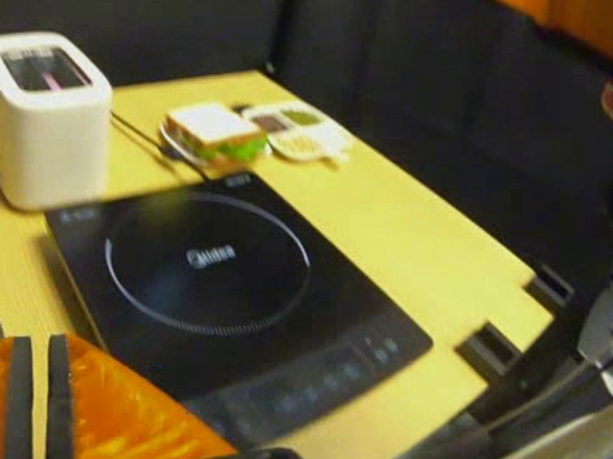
Is distance camera to the black induction cooktop at (233, 289) smaller than 10 inches?

Nope.

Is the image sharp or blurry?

It is rather blurry, with soft edges throughout.

Which has the lower depth value, the point at (232, 39) or the sandwich plate at (218, 135)?

The sandwich plate at (218, 135).

I want the one farther from the camera, the point at (311, 81) or the white toaster at (44, 115).

The point at (311, 81).

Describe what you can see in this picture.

A flat cooktop sits on a table with a toaster-like appliance, a sandwich and a sectioned dish behind it, and parts of a gripper show at the edges.

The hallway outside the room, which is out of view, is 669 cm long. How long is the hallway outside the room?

669 cm

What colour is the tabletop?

Yellow

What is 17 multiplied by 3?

51

